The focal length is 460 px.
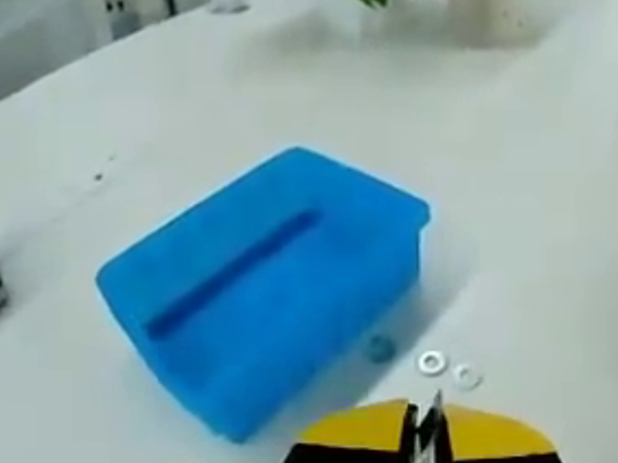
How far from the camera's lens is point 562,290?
24.9 centimetres

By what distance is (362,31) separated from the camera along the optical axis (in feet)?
2.19

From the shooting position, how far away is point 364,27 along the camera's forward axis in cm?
68.9

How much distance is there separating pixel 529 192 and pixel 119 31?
335.2 centimetres

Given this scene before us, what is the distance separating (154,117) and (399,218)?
38.8 cm

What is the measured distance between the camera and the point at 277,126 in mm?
469

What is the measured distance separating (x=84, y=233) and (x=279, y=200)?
0.19 m

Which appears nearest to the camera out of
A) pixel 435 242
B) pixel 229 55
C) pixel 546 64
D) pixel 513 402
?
pixel 513 402

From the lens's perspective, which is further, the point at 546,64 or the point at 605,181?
the point at 546,64

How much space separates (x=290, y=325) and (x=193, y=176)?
24.6cm

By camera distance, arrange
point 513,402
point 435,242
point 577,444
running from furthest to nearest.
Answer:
point 435,242, point 513,402, point 577,444

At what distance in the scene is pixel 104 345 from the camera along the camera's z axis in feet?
0.94

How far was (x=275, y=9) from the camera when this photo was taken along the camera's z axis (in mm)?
864

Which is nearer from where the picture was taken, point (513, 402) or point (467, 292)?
point (513, 402)

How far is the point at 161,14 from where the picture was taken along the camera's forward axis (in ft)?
10.09

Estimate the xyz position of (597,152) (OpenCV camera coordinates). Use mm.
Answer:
(252, -66, 345)

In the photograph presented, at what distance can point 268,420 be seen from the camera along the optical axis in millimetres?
229

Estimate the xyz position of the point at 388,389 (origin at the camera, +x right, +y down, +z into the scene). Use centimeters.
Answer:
(3.8, 8.3, 23.1)

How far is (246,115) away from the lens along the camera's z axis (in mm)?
499

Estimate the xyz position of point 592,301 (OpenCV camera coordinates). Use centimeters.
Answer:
(16.6, 4.7, 23.7)

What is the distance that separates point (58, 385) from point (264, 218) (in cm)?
18.9

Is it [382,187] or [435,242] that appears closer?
[382,187]

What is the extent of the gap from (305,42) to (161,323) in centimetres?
52.1
